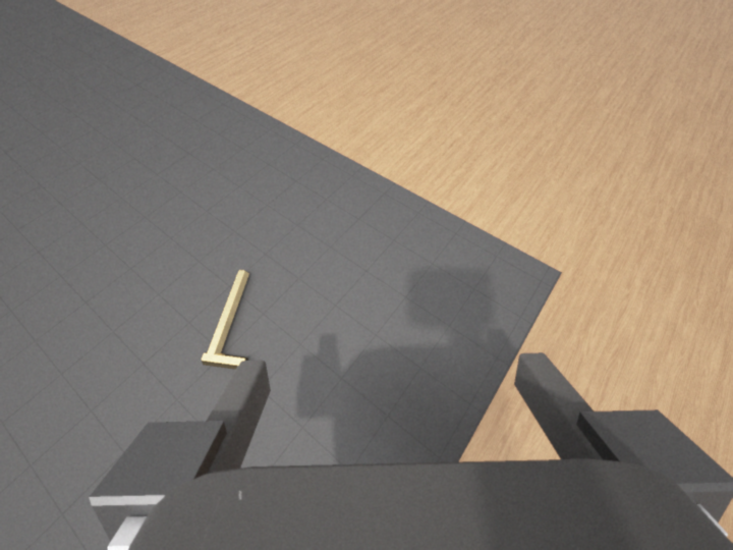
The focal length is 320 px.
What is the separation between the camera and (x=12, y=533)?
0.162 m

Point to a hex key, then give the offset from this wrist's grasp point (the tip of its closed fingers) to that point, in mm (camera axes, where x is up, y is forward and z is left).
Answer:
(224, 327), offset (-1, 96, 101)

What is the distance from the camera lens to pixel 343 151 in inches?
65.30

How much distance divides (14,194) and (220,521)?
38.3 cm

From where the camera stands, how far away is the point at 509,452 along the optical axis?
38.47 inches

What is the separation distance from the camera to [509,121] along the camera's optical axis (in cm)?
177.1

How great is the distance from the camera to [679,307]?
121.3 cm

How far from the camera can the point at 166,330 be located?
0.215 meters

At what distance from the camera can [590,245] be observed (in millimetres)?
1355

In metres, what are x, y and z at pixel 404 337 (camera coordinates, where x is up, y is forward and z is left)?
(-0.041, 0.211, -0.025)

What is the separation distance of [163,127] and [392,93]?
1.878 meters

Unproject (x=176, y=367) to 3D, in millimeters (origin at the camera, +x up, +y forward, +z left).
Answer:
(-58, 203, 119)

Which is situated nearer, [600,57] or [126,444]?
[126,444]

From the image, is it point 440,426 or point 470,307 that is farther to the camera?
point 470,307

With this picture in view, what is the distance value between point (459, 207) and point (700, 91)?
1.792m

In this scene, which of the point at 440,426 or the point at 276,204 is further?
the point at 276,204

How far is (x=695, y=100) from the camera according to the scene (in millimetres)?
1859

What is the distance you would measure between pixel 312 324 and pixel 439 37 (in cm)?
269.1
